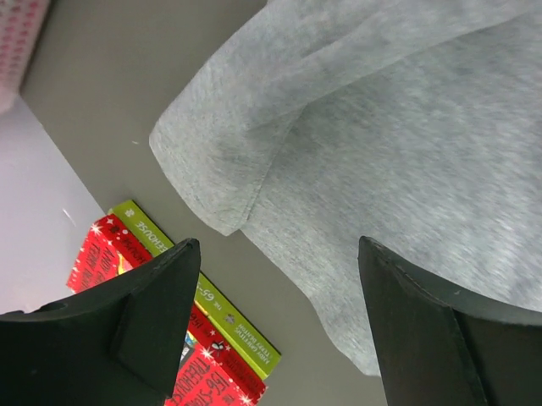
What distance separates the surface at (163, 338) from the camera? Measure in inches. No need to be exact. 4
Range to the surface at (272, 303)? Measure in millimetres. 265
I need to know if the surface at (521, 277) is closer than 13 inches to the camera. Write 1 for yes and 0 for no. 1
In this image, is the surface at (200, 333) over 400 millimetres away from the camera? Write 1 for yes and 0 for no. 0
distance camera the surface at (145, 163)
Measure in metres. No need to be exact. 0.27
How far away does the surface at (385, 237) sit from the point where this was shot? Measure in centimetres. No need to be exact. 19
